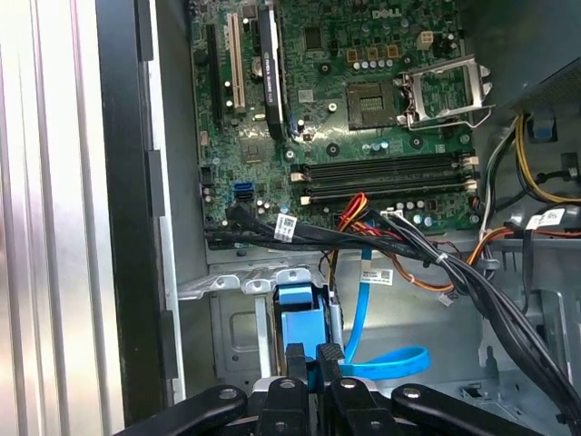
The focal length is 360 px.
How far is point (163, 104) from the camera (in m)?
0.177
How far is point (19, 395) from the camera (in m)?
0.339
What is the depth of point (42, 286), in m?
0.343
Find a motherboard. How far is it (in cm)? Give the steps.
Location: (305, 124)
Edges: (196, 116), (463, 116)
Span in pixels = 463 - 196 = 267 px
Real span: about 23.5 cm
Distance from the camera = focal length * real span / span in pixels = 360 * 23.5 / 267 = 31.7 cm
